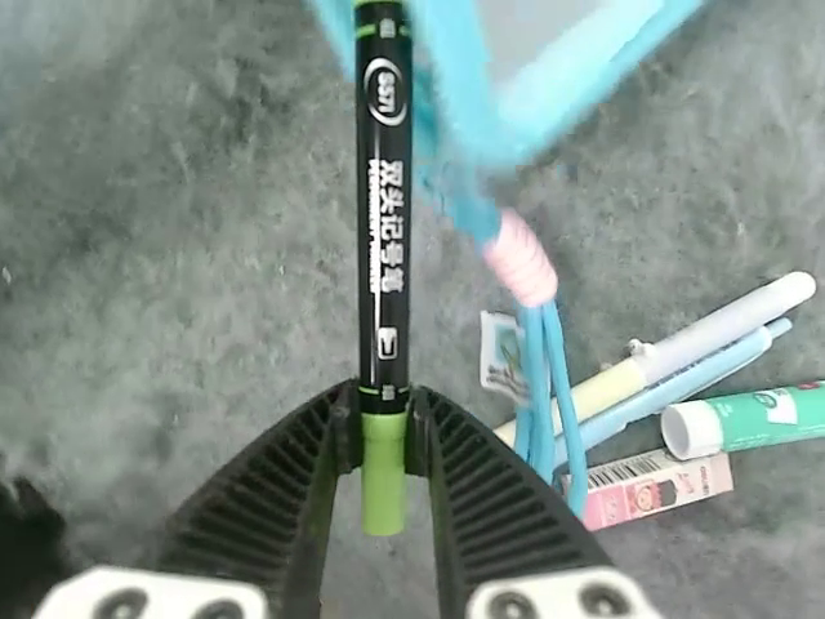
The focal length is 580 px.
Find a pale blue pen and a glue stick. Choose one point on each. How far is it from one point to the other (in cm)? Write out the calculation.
Pale blue pen: pixel (717, 366), depth ≈ 21.6 cm
Glue stick: pixel (700, 428), depth ≈ 20.9 cm
Offset in the image plane ≈ 2.3 cm
Depth offset = 21.6 − 20.9 = 0.7 cm
Total distance = √(offset in the image plane² + depth offset²) = √(2.3² + 0.7²) = 2.4 cm
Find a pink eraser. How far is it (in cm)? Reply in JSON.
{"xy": [646, 484], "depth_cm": 21.4}
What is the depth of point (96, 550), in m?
0.214
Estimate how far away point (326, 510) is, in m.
0.107
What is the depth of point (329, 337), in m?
0.209
